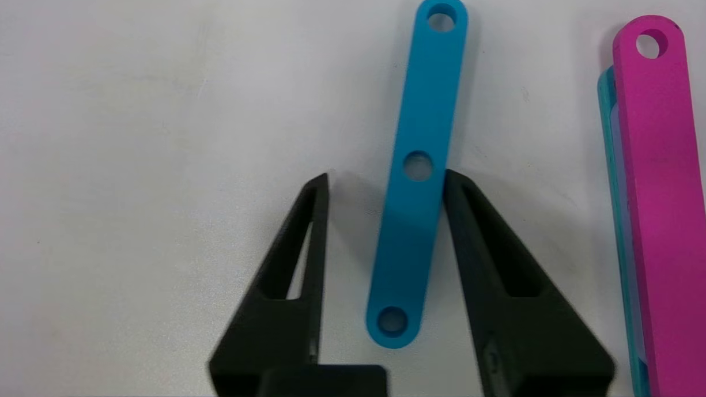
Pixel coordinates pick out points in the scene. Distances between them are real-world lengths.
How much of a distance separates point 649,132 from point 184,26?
163 mm

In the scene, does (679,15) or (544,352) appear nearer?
(544,352)

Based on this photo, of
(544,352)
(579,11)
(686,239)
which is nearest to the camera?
(544,352)

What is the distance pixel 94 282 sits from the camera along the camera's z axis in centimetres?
13.3

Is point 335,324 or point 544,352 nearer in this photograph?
point 544,352

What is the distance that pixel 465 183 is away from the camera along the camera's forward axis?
12.6 centimetres

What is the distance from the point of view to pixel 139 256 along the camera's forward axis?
0.436ft

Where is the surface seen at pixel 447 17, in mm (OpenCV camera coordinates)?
(33, -63, 129)

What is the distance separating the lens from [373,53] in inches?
5.29

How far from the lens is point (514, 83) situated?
0.13 metres

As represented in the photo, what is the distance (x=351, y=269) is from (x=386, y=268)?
14 millimetres

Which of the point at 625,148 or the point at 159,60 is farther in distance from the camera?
the point at 159,60

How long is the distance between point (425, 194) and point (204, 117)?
0.08 metres

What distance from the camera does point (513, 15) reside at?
0.435 ft

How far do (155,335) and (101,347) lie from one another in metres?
0.02

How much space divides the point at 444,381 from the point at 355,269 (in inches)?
1.84

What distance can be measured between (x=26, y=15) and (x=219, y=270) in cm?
12.3

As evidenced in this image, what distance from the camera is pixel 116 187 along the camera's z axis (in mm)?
136

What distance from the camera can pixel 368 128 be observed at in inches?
5.20

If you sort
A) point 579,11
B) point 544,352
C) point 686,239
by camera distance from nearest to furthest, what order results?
1. point 544,352
2. point 686,239
3. point 579,11

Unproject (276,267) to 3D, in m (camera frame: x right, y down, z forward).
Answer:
(-0.021, 0.019, 0.104)

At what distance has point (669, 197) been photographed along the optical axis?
0.11 metres

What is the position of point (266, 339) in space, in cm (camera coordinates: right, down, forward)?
(-1.9, 3.1, 8.1)
